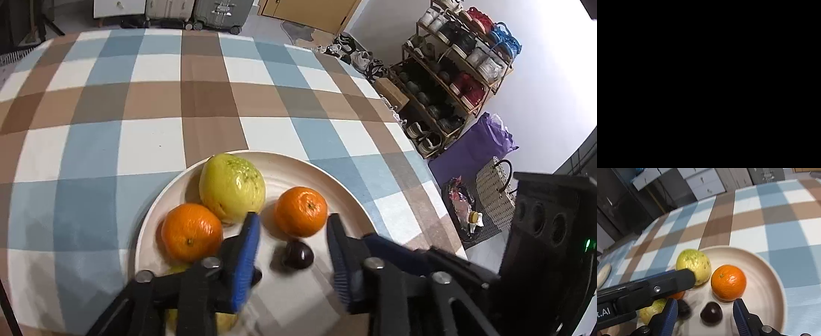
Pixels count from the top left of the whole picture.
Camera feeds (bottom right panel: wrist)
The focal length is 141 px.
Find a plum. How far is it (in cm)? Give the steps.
Position in the image: (711, 313)
Endpoints: (703, 308), (721, 321)
Span in the image = √((721 − 703)² + (321 − 308)²) = 22 px
Physical span ≈ 2.6 cm
Distance from the camera = focal length × physical span ÷ span in the image = 141 × 2.6 ÷ 22 = 16.7 cm
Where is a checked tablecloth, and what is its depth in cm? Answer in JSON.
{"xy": [813, 237], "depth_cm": 17.4}
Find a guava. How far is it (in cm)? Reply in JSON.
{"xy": [696, 263], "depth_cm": 19.3}
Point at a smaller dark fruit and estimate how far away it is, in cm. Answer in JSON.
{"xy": [683, 309], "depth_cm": 19.1}
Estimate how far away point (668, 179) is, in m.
1.97
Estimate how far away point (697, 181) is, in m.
1.38
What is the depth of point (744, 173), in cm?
114.6
